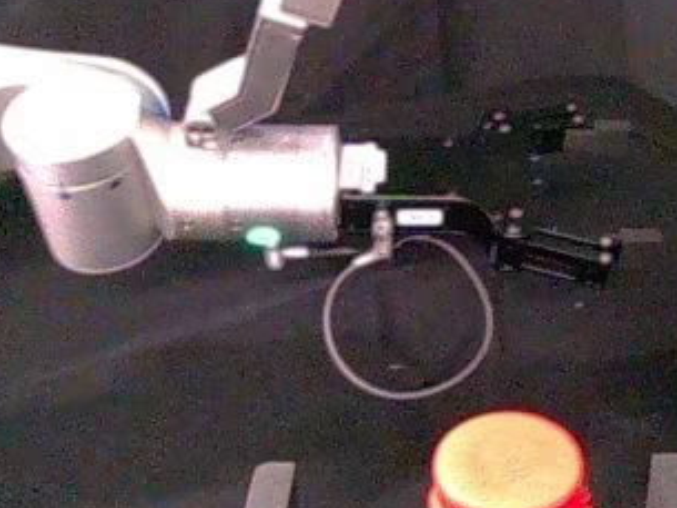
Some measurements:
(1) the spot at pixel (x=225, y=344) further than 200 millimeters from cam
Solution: yes
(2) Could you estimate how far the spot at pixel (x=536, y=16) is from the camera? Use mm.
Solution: 830
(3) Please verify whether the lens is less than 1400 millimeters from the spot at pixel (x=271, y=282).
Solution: yes
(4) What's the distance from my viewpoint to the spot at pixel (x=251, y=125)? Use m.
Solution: 0.410
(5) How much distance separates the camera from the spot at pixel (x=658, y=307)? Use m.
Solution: 0.504
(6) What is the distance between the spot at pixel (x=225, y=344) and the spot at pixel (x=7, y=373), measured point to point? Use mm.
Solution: 120
